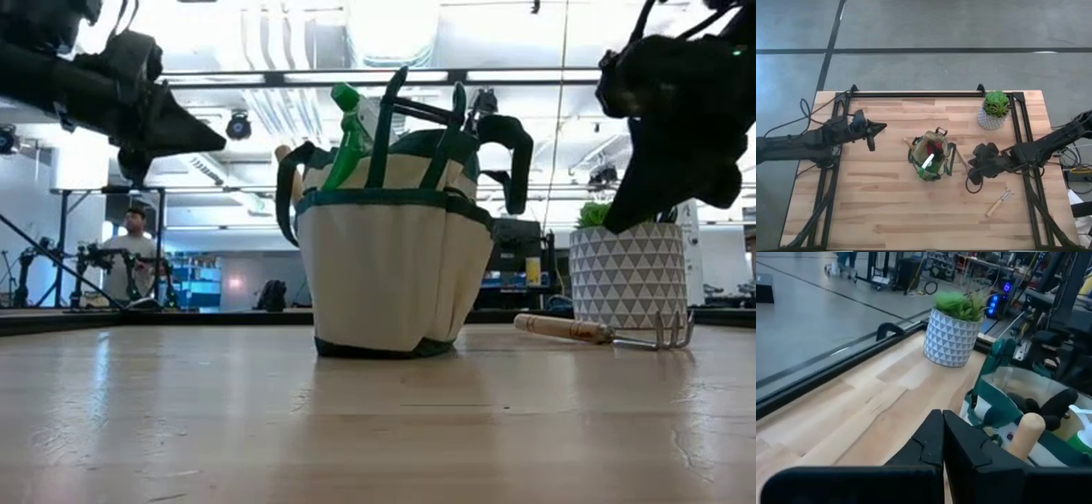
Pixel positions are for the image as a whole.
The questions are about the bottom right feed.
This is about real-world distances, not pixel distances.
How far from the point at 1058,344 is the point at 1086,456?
31.5 cm

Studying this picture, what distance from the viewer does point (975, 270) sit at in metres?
4.573

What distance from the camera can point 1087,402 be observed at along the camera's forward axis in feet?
0.913

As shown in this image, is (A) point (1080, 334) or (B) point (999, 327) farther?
(B) point (999, 327)

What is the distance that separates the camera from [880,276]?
13.667 ft

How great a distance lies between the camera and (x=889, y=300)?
369.5 centimetres

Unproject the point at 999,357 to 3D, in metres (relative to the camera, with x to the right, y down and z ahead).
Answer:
(0.098, -0.027, 0.298)

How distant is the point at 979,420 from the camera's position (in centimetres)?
26.3

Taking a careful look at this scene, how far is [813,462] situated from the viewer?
289 millimetres

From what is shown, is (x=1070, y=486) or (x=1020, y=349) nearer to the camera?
(x=1070, y=486)

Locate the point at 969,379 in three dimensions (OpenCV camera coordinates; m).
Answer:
(0.110, 0.003, 0.557)

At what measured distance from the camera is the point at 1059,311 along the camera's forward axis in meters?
0.588

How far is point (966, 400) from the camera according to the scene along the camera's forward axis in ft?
1.035

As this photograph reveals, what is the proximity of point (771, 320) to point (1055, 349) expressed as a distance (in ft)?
8.906

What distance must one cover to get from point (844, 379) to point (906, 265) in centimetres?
417.2

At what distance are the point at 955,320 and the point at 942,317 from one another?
33mm

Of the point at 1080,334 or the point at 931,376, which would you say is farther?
the point at 931,376
